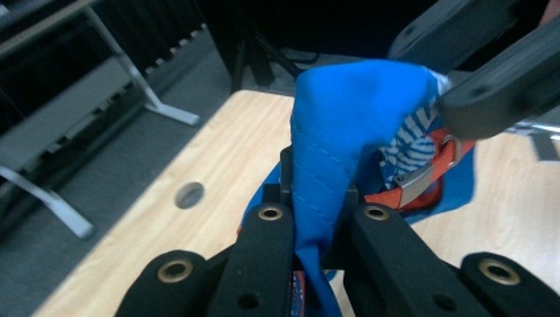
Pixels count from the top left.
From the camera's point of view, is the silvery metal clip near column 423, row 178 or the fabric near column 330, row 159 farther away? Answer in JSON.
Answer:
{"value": "silvery metal clip"}
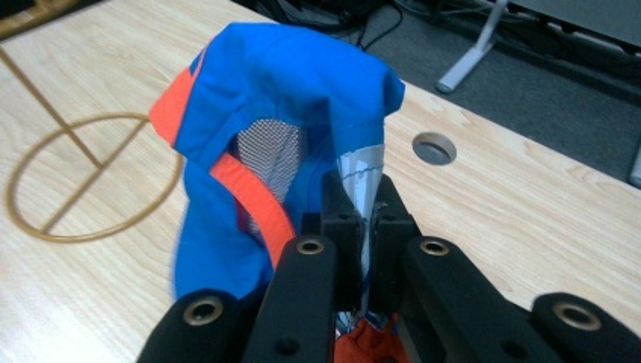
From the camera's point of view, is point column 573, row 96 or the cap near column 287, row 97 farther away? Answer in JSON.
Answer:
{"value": "point column 573, row 96"}
